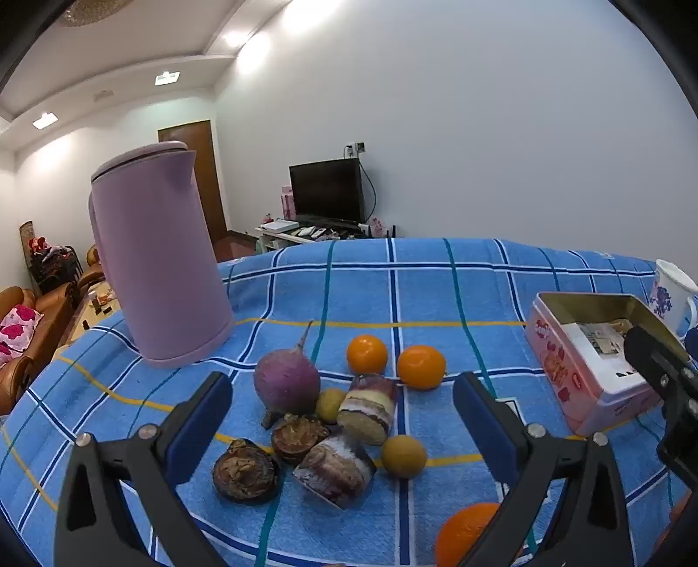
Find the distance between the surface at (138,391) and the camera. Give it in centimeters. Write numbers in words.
Twenty-one centimetres.
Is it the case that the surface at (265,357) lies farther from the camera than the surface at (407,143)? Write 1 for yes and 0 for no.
0
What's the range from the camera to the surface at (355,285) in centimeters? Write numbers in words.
Thirty-two centimetres.
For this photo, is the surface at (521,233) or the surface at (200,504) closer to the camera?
The surface at (200,504).
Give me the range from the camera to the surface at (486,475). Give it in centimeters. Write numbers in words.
Twelve centimetres.
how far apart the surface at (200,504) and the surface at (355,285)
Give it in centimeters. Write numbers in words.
Twenty-eight centimetres.
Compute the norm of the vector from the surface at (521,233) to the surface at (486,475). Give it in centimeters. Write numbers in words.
One hundred thirty-three centimetres.
